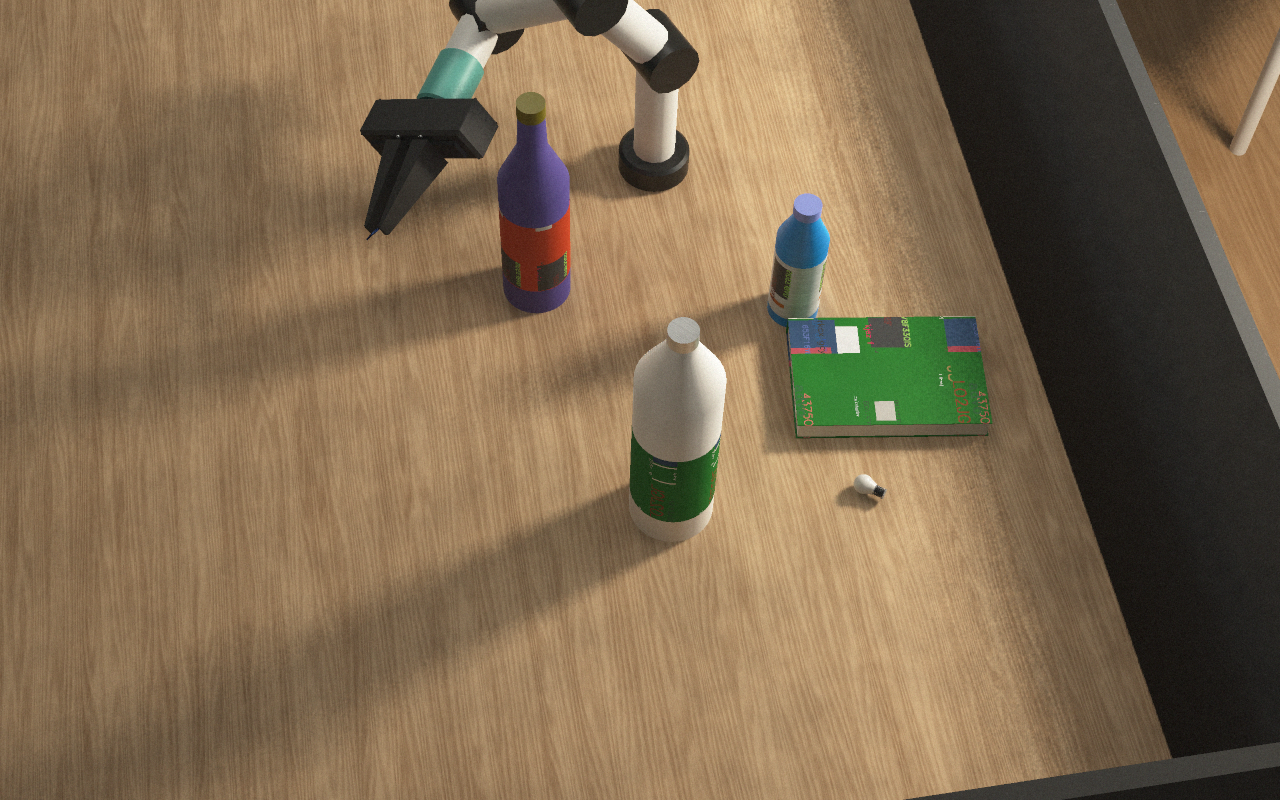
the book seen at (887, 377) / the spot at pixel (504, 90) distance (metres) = 0.61
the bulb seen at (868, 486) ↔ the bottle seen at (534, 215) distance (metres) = 0.45
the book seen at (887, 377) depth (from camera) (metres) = 2.06
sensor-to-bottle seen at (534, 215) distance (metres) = 1.98
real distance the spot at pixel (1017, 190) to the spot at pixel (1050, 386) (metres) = 0.26
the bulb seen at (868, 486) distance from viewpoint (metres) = 1.99
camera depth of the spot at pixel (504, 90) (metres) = 2.31
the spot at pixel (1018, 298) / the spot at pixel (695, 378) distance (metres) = 0.91
